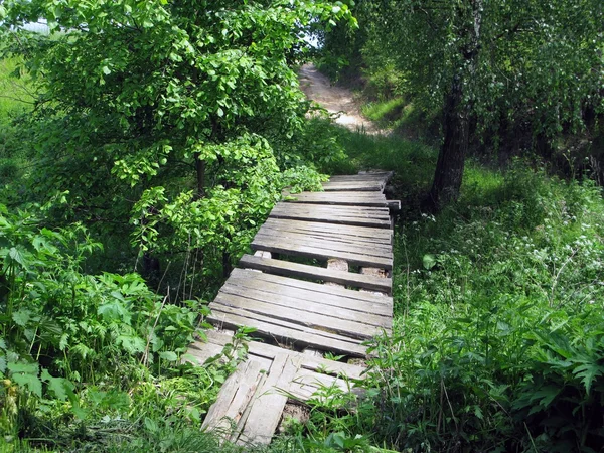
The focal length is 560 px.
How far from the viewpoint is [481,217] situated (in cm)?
823

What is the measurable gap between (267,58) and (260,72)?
0.45 m

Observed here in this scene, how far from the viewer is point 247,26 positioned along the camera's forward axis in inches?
242

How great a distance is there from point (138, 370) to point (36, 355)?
67 cm

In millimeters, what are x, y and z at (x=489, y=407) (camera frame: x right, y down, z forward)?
(1023, 984, 3047)

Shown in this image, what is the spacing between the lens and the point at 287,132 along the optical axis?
23.5 ft

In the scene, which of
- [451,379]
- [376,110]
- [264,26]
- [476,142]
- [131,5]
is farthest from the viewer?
[376,110]

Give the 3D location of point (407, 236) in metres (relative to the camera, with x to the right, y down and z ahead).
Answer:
(1.59, 0.14, 8.44)

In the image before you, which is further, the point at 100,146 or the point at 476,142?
the point at 476,142

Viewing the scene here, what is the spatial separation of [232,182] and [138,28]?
2129mm

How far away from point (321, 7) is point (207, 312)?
385cm

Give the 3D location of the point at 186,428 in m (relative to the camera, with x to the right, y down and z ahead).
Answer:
(-0.61, 1.06, 2.94)

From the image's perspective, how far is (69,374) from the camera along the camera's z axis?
331 cm

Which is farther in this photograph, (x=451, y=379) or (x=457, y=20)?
(x=457, y=20)

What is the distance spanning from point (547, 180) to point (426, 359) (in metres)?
6.67

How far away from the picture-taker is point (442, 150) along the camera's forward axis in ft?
28.8

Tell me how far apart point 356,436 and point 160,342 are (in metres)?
1.46

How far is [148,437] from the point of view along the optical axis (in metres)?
2.87

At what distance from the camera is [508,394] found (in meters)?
3.10

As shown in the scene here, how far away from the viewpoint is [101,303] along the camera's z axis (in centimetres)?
342

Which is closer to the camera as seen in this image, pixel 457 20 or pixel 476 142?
pixel 457 20

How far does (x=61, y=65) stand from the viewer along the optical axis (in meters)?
6.09

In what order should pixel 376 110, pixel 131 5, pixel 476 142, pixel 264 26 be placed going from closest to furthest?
pixel 131 5, pixel 264 26, pixel 476 142, pixel 376 110
